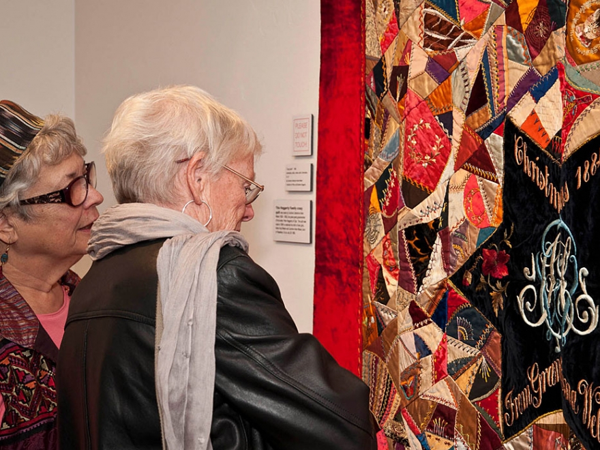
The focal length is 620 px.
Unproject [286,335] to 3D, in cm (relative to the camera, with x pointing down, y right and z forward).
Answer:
(19, -2, 105)

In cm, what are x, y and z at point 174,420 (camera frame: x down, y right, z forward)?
(33, -21, 104)

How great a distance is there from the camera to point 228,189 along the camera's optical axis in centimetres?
129

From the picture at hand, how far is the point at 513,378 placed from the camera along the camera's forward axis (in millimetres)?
1550

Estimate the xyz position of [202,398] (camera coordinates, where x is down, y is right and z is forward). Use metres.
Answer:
(0.29, -0.16, 1.03)

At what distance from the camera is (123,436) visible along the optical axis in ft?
3.65

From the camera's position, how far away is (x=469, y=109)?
166 centimetres

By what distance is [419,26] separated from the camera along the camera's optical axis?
1.79 meters

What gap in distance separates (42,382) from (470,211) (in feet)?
3.94

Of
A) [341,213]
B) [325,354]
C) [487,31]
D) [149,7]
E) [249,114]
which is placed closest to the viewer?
[325,354]

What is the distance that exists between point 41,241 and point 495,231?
122 cm

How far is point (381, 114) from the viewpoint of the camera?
1941 millimetres

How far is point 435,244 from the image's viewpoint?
5.80 ft

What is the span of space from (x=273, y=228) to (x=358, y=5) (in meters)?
0.88

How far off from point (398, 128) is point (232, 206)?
30.3 inches

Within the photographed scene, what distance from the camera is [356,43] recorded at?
2.01m

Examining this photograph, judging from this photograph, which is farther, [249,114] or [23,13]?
[23,13]

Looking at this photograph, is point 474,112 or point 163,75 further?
point 163,75

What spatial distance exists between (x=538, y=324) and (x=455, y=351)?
289 millimetres

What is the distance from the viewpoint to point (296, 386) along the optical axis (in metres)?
1.03

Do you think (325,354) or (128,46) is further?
(128,46)

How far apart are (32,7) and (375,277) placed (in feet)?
8.99

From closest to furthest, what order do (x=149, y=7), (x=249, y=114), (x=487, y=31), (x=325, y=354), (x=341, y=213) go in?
(x=325, y=354) → (x=487, y=31) → (x=341, y=213) → (x=249, y=114) → (x=149, y=7)
